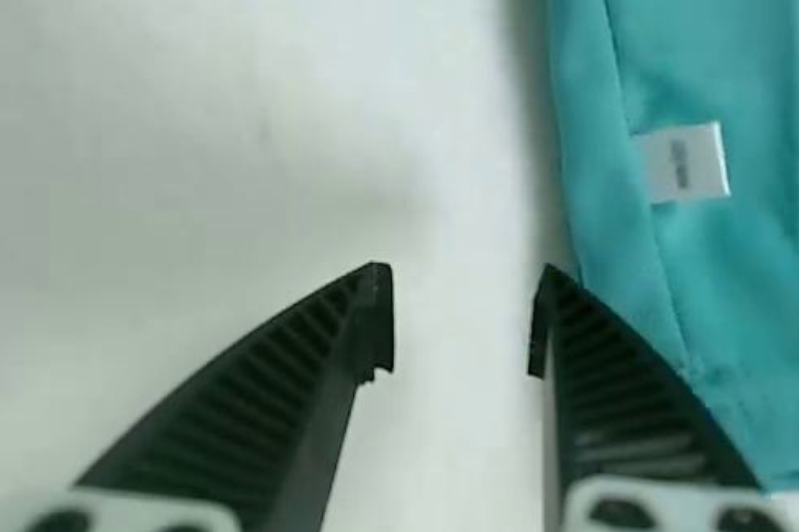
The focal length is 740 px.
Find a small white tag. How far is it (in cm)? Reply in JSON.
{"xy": [684, 160], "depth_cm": 13.8}
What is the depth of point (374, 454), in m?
0.153
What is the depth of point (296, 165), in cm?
15.1
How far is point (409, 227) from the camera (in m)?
0.153
